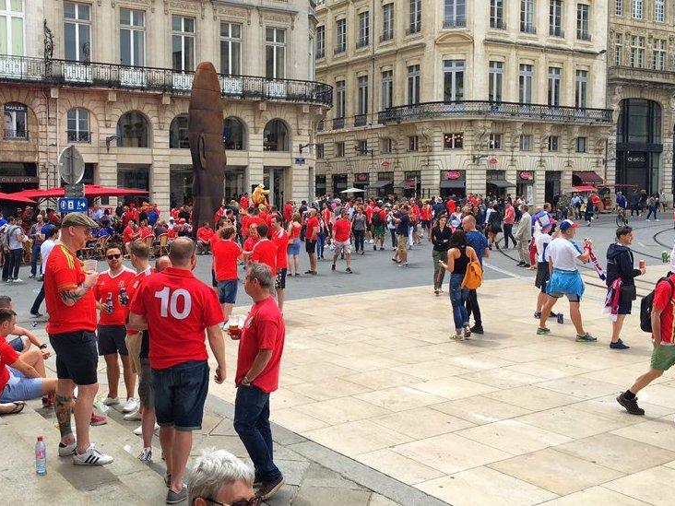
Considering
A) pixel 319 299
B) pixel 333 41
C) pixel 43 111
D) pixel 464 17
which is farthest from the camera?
pixel 333 41

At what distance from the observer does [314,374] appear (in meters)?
10.1

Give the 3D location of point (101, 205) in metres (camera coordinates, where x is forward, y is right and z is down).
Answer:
(35.23, -10.52, -2.10)

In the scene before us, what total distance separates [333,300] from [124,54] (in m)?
24.9

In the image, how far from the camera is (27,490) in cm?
595

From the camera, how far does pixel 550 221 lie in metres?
17.8

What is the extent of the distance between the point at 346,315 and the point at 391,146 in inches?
1669

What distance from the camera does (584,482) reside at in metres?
6.56

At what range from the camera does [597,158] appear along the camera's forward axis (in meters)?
57.0

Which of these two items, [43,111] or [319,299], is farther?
[43,111]

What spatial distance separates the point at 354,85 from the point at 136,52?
24.6 m

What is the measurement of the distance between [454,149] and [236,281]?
134 ft

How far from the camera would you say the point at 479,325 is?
12666 mm

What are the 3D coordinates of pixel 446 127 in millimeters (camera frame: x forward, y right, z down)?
(51640, 6991, -8043)

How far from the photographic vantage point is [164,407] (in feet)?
19.2

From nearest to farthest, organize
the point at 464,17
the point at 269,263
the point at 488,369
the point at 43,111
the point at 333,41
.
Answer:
the point at 488,369 < the point at 269,263 < the point at 43,111 < the point at 464,17 < the point at 333,41

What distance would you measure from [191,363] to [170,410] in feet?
1.35

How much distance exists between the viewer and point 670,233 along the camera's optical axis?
3678 cm

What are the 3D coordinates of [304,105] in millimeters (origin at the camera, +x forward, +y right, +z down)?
(41653, -1713, -7697)

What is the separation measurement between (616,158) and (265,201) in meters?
39.3

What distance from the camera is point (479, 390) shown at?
9.39 metres

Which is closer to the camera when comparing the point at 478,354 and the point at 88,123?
the point at 478,354

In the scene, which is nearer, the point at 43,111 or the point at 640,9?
the point at 43,111
